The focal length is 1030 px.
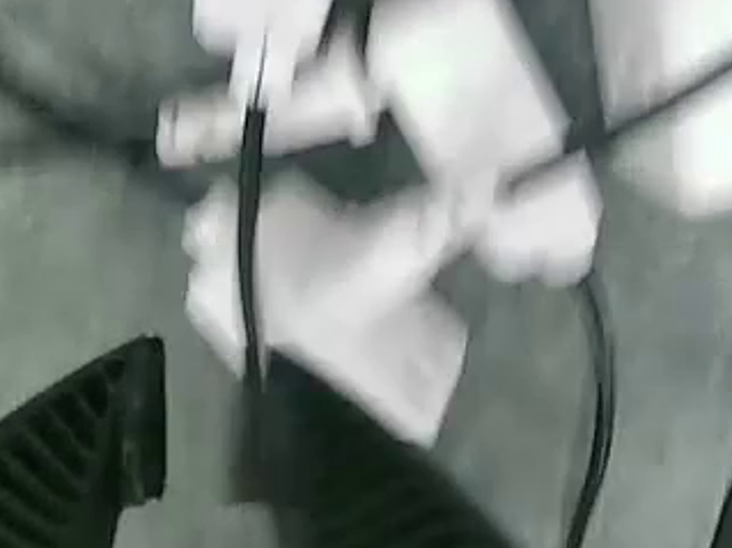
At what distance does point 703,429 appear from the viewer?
227 mm

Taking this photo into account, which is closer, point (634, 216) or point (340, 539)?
point (340, 539)

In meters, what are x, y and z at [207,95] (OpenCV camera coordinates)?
(-0.029, -0.033, 0.188)

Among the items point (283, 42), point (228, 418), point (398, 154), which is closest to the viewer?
point (283, 42)

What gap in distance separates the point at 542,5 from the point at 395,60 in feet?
0.130

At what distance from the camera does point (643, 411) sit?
0.735 feet

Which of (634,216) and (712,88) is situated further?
(634,216)

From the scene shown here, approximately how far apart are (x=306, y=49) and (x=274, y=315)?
1.93 inches

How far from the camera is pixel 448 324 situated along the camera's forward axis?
196 millimetres

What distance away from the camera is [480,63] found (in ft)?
0.525

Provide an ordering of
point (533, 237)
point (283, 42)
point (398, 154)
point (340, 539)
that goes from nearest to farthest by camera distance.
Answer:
point (340, 539) < point (283, 42) < point (533, 237) < point (398, 154)

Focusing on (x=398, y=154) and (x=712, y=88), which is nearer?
(x=712, y=88)

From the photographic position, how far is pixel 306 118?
170 mm

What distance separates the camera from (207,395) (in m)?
0.216

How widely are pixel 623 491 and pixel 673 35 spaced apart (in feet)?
0.360

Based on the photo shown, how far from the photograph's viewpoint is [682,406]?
0.735 feet

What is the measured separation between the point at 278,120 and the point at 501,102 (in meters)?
0.036

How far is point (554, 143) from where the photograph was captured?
166mm

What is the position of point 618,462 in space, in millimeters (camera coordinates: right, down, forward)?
(53, 40, 229)

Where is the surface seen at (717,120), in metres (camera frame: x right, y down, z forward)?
(0.054, -0.024, 0.167)

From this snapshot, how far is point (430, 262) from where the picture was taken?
0.173 m

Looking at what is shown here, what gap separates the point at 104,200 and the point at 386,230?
2.28 inches

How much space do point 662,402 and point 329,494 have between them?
0.439 feet
